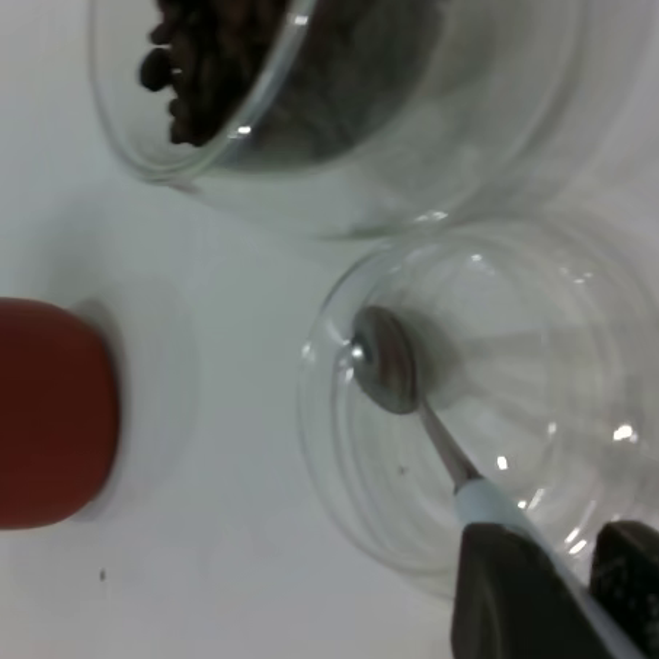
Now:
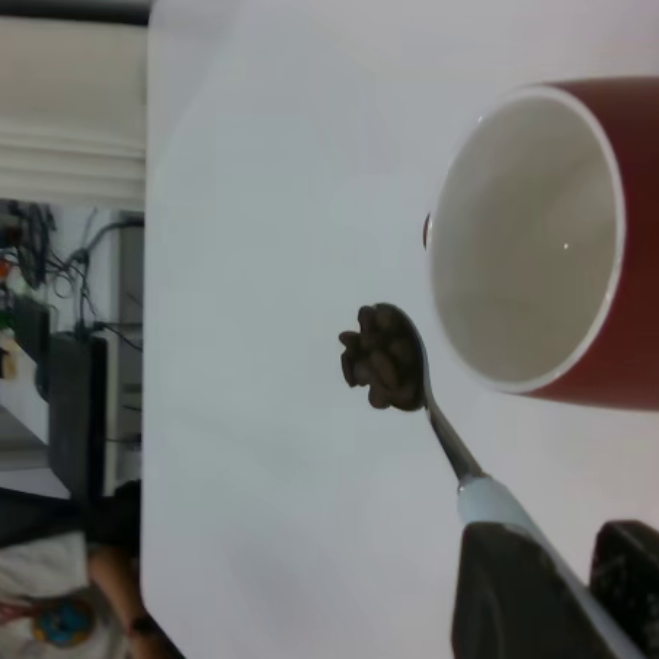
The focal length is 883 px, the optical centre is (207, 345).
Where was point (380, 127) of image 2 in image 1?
out of view
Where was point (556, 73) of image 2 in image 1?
[7, 295]
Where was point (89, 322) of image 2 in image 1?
out of view
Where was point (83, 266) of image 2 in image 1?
out of view
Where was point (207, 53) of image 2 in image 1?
out of view
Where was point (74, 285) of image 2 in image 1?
out of view
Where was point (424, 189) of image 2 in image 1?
out of view
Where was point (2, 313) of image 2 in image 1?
out of view
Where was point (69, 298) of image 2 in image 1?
out of view
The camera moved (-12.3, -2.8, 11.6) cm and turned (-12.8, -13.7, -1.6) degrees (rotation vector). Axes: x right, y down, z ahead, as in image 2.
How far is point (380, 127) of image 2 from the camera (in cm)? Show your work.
Match in image 1: out of view, so can't triangulate
Depth ≈ 45.5 cm
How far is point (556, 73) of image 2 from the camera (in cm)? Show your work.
Match in image 1: (7, 295)
Lens distortion: small
Corrected for the turn = (7, 295) rotated by (12.8, 13.7, 1.6) degrees = (223, 91)
Shift in x = 223 − 556 = -333 px
Pixels from centre = 223 − 207 = 16 px
Depth = (focal length × move right − pixels from centre × move ahead) / shift = (883 × (-12.3) − 16 × 11.6) / (-333) = (-10860.9 − 185.6) / (-333) = -11046.5 / (-333) = 33.2 cm
